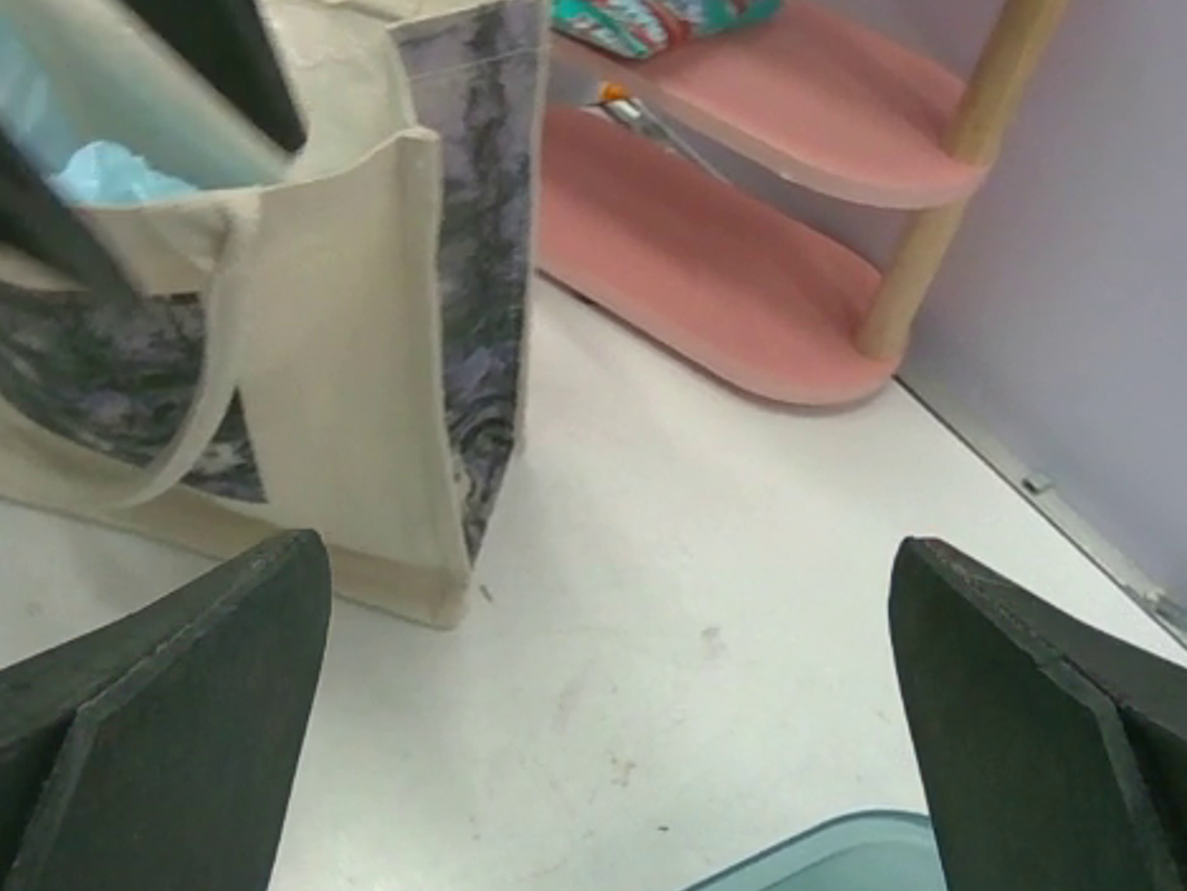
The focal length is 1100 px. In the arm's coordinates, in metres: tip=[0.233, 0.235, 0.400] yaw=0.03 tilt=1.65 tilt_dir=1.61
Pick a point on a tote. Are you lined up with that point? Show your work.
Tote: at (350, 411)
Going straight down, the gripper lands: below the picture
Offset right in the picture ≈ -0.079 m
Offset up in the picture ≈ 0.252 m
Picture right, in the arm's axes = (cos(yaw), sin(yaw)) = (cos(0.03), sin(0.03)) = (1.000, 0.030)
Picture up, in the arm's axes = (-sin(yaw), cos(yaw)) = (-0.030, 1.000)
Move = offset right · picture right + offset up · picture up = -0.079 · (1.000, 0.030) + 0.252 · (-0.030, 1.000) = (-0.087, 0.250) m
Target = tip + move = (0.233, 0.235) + (-0.087, 0.250) = (0.146, 0.485) m
Distance to move = √((-0.087)² + 0.250²) = 0.265 m
Lined up (within 0.02 m)? 0.265 ≥ 0.02, so no
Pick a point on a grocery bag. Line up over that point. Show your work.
Grocery bag: at (110, 170)
Going straight down, the gripper lands: below the picture
Offset right in the picture ≈ -0.203 m
Offset up in the picture ≈ 0.341 m
Picture right, in the arm's axes = (cos(yaw), sin(yaw)) = (cos(0.03), sin(0.03)) = (1.000, 0.030)
Picture up, in the arm's axes = (-sin(yaw), cos(yaw)) = (-0.030, 1.000)
Move = offset right · picture right + offset up · picture up = -0.203 · (1.000, 0.030) + 0.341 · (-0.030, 1.000) = (-0.213, 0.335) m
Target = tip + move = (0.233, 0.235) + (-0.213, 0.335) = (0.020, 0.570) m
Distance to move = √((-0.213)² + 0.335²) = 0.397 m
Lined up to begin with (within 0.02 m)? 0.397 ≥ 0.02, so no
